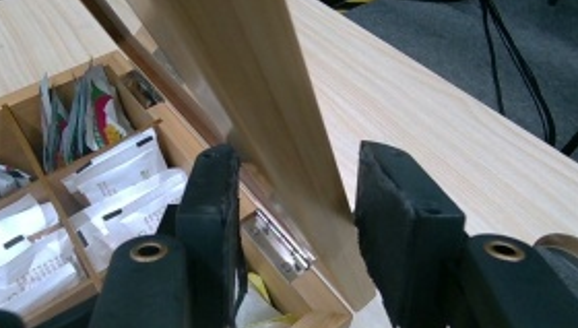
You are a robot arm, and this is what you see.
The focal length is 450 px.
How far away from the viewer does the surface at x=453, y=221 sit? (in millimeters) about 71 mm
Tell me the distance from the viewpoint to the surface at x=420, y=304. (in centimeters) about 7.7 cm
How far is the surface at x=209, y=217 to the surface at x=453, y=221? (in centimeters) about 3.7 cm
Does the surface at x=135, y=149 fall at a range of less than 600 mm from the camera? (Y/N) Y
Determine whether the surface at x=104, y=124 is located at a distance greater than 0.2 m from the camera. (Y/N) Y
